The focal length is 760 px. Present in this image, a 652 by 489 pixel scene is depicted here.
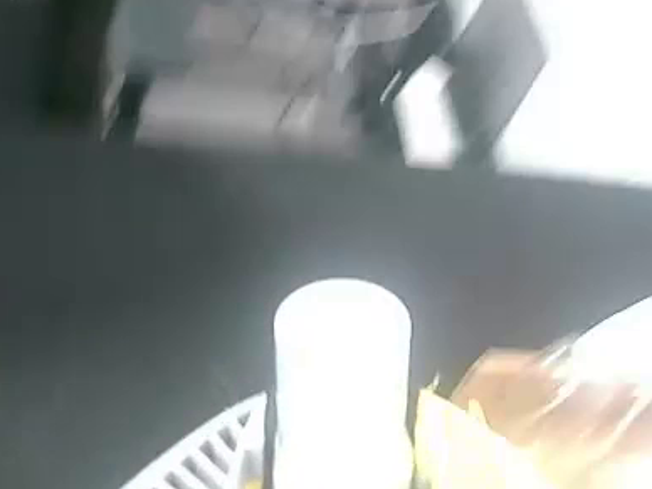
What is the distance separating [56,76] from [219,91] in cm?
95.5

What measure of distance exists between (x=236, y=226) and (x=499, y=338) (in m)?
0.165

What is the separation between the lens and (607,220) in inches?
20.27

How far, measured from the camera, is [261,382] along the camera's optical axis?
38.6 cm

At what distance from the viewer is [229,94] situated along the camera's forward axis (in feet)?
4.719

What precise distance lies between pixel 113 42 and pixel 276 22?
1.141 metres

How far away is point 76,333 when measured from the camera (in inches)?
14.88

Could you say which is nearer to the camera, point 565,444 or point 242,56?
point 565,444

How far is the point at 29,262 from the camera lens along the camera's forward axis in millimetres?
394

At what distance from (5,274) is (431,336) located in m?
0.222

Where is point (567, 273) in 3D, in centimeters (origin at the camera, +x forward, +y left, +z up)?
(47.8, -15.3, -1.8)

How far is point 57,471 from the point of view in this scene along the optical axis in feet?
1.113

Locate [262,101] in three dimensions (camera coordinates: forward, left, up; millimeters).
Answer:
(1452, 116, 264)

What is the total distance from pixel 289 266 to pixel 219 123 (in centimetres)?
99.8

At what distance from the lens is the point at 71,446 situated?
0.347m

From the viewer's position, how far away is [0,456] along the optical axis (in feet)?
1.108

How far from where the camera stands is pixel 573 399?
15.18 inches

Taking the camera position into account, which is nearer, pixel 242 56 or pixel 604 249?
pixel 604 249

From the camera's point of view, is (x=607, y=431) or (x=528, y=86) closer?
(x=607, y=431)

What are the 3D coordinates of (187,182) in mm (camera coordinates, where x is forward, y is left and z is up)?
(446, 79, 35)

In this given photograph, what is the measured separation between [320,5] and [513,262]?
128.9cm
